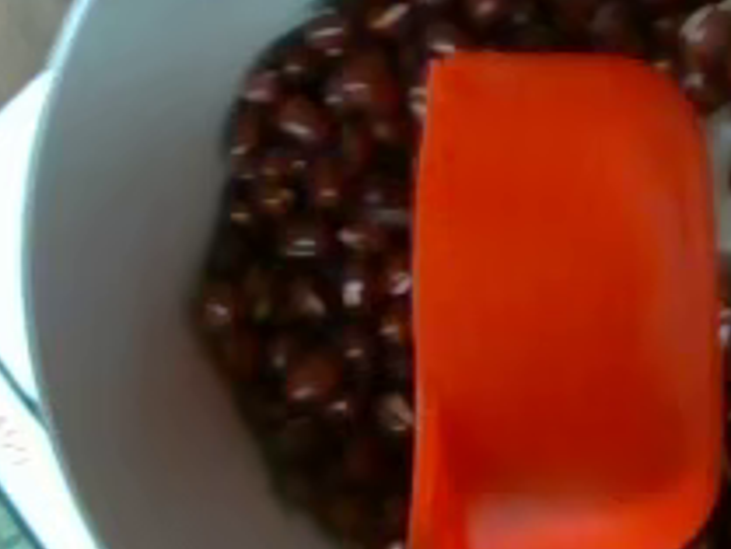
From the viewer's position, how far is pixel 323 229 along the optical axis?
6.79 inches

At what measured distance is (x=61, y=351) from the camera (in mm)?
150

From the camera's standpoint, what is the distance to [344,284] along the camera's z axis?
0.568 feet

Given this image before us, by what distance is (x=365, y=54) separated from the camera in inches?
6.49

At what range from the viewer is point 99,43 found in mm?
135

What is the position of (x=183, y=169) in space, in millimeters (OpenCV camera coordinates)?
(-26, -15, 166)

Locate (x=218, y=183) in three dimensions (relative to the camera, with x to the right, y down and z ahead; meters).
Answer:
(-0.022, -0.014, 0.176)

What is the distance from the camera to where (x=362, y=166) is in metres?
0.170

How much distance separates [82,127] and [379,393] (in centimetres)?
6.1

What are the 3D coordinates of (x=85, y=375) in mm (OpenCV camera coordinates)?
(-36, 13, 153)

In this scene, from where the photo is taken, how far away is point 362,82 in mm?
165

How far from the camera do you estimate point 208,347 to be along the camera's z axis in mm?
177

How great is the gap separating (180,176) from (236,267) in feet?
0.061

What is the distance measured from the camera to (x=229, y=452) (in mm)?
174
